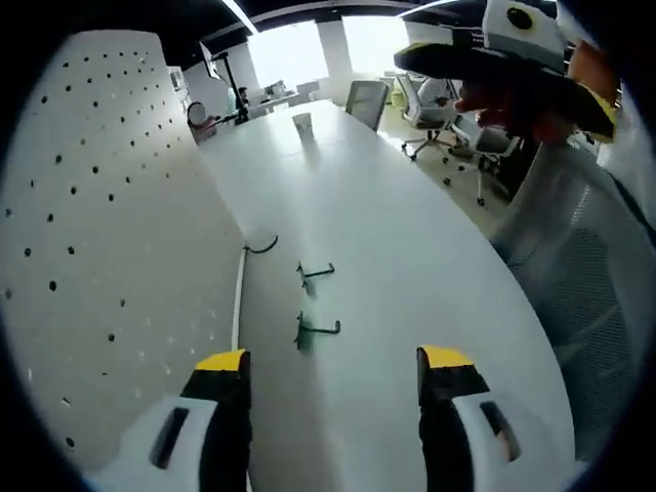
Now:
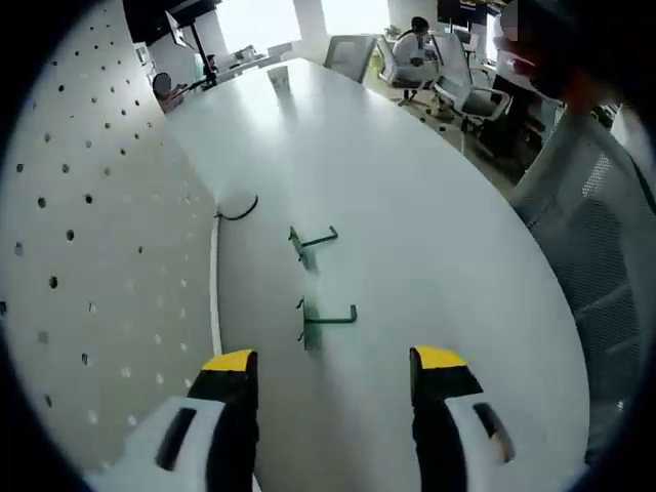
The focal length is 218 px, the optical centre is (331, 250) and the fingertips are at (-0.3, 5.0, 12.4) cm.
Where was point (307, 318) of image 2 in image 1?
[303, 326]
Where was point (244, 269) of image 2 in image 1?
[262, 294]
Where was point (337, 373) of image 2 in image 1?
[322, 376]
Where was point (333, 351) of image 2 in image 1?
[320, 355]
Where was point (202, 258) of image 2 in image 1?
[230, 284]
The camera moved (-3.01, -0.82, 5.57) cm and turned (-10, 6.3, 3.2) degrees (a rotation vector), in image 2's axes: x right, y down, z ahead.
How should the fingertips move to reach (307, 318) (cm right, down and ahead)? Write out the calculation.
Same point in image 1: (303, 326)
Lens distortion: too large to triangulate
Depth by eye ≈ 17.0 cm
Right of the camera ≈ -1.9 cm
Down from the camera ≈ 5.5 cm
Offset = (right, down, depth) - fingertips = (-1.9, 5.5, 17.0) - (-0.3, 5.0, 12.4) = (-1.6, 0.5, 4.6) cm
Is that point where the fingertips would close? no
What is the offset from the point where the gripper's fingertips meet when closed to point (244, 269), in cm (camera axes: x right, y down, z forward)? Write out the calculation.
Same point in image 1: (262, 294)
Lens distortion: too large to triangulate
Depth by eye ≈ 20.3 cm
Right of the camera ≈ -8.7 cm
Down from the camera ≈ 1.8 cm
Offset = (right, down, depth) - fingertips = (-8.7, 1.8, 20.3) - (-0.3, 5.0, 12.4) = (-8.4, -3.2, 7.9) cm
Is that point where the fingertips would close? no
